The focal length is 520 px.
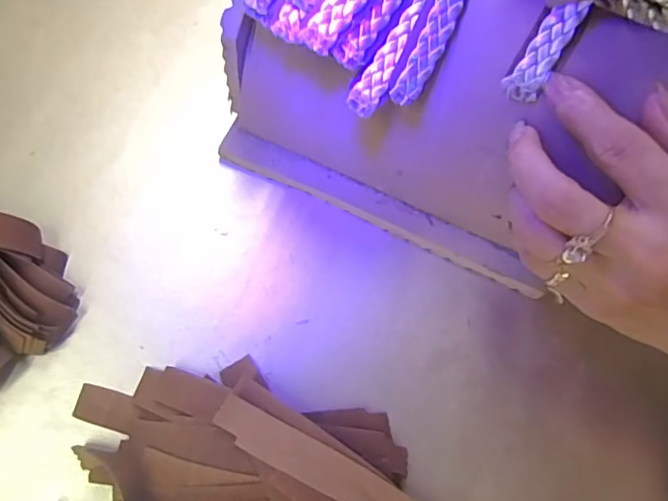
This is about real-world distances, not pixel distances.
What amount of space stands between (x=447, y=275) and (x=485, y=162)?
0.078 meters

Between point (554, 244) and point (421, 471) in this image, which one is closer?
point (554, 244)

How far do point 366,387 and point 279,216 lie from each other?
11.0cm

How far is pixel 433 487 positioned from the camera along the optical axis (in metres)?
0.280

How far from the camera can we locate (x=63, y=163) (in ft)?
0.977

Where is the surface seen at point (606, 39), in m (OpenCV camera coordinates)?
(0.113, -0.089, 0.235)

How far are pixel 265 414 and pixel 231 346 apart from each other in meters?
0.049

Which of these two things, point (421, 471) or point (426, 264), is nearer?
point (421, 471)

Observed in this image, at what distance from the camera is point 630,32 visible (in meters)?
0.237

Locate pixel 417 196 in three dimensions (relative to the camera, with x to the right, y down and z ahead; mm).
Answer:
(46, -30, 303)

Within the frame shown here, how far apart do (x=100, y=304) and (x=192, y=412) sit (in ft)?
0.279

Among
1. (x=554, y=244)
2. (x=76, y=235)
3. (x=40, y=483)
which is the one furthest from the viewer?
(x=76, y=235)

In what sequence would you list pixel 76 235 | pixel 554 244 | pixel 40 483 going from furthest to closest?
pixel 76 235
pixel 40 483
pixel 554 244

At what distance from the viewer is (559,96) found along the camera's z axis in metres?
0.229

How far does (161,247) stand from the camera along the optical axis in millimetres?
295

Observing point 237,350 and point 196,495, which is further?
point 237,350

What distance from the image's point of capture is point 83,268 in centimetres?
28.4

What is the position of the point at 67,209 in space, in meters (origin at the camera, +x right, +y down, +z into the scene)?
(-0.160, -0.025, 0.292)

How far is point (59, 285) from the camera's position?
266 millimetres

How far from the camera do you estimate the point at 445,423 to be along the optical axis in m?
0.290

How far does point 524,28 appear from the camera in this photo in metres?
0.236

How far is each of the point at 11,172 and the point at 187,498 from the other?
214 mm

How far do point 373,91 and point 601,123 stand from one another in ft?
0.292
